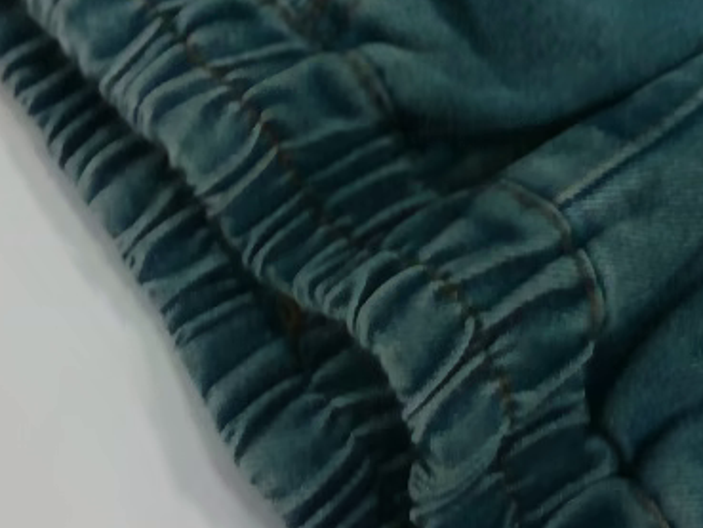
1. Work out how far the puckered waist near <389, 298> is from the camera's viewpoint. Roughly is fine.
8 in.
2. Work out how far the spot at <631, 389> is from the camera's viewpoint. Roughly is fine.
9 in.
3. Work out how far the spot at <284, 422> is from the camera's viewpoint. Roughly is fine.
8 in.
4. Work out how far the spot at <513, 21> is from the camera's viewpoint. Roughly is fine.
9 in.
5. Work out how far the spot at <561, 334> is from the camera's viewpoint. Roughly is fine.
8 in.
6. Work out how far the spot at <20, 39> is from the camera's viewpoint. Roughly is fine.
9 in.
